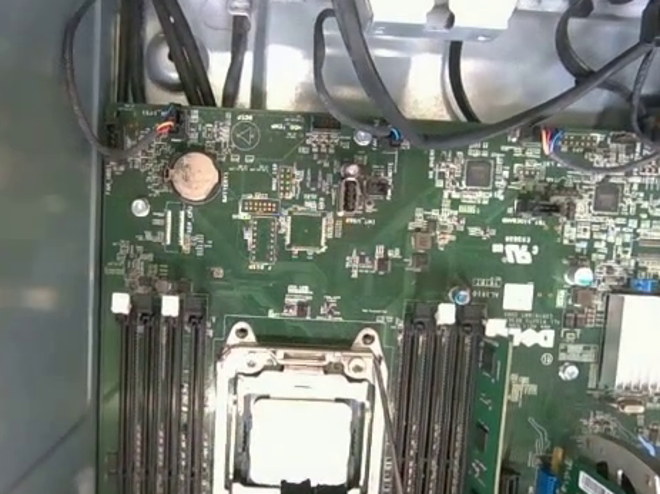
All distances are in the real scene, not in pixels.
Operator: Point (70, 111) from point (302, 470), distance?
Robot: 0.177 metres
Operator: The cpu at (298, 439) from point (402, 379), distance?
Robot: 0.054 metres
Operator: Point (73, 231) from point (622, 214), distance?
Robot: 0.238 metres
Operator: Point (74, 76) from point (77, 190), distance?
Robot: 0.043 metres
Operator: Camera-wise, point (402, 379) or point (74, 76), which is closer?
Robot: point (74, 76)
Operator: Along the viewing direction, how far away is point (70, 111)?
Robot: 0.207 metres
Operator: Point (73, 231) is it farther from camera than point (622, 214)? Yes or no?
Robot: no
